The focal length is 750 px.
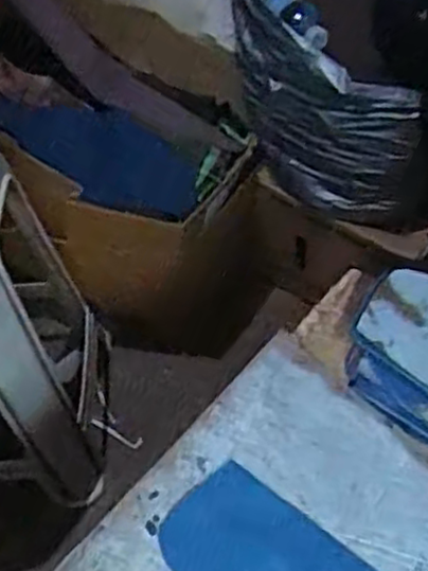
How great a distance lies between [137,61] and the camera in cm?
161.6

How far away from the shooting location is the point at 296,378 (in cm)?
41.9

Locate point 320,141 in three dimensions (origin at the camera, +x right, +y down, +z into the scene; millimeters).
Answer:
(174, -236, 1231)

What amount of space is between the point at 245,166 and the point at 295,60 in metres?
0.301

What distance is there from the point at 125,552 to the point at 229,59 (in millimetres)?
1172

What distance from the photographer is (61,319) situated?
1.444m

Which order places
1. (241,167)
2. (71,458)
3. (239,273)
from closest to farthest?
1. (71,458)
2. (241,167)
3. (239,273)

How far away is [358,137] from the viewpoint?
1175 millimetres

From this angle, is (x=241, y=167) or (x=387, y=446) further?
(x=241, y=167)

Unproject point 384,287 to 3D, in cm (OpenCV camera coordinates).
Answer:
(9.5, 0.1, 42.0)

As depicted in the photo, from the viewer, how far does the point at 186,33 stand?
4.836 ft

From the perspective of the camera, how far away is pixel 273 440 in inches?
15.77

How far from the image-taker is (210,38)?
55.36 inches

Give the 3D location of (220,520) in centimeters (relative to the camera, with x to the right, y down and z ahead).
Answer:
(0.3, 11.8, 37.8)

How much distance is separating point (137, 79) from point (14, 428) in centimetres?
87.0

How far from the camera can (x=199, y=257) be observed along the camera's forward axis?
5.095 ft

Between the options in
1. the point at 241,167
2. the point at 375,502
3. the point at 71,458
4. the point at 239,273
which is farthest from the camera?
the point at 239,273

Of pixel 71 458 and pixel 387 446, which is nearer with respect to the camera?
pixel 387 446

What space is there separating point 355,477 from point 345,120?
33.64 inches

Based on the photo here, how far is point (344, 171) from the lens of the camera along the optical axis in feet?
4.078

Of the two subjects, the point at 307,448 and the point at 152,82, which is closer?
the point at 307,448

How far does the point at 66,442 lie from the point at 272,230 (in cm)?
55.2

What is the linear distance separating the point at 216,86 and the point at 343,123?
401mm
